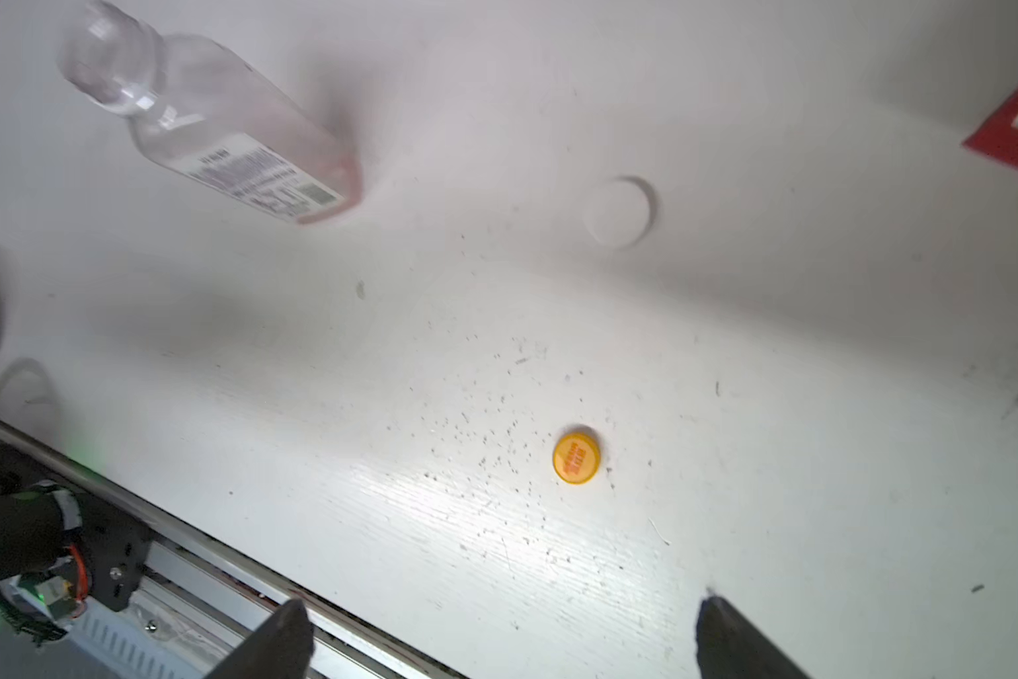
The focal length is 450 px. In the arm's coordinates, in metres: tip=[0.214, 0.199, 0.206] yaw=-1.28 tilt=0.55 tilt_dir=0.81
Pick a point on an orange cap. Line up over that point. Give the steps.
Orange cap: pixel (576, 456)
Going straight down, the gripper lands at: (595, 458)
Offset right in the image ≈ -0.011 m
Offset up in the image ≈ 0.000 m
Image right, in the arm's axes = (cos(yaw), sin(yaw)) = (cos(-1.28), sin(-1.28)) = (0.287, -0.958)
Image up, in the arm's axes = (-sin(yaw), cos(yaw)) = (0.958, 0.287)
Move = offset right · image right + offset up · image up = -0.011 · (0.287, -0.958) + 0.000 · (0.958, 0.287) = (-0.003, 0.011) m
Target = tip + move = (0.214, 0.199) + (-0.003, 0.011) = (0.211, 0.210) m
Length of the move = √((-0.003)² + 0.011²) = 0.011 m
Lined up before the move (within 0.02 m)? 0.011 < 0.02, so yes
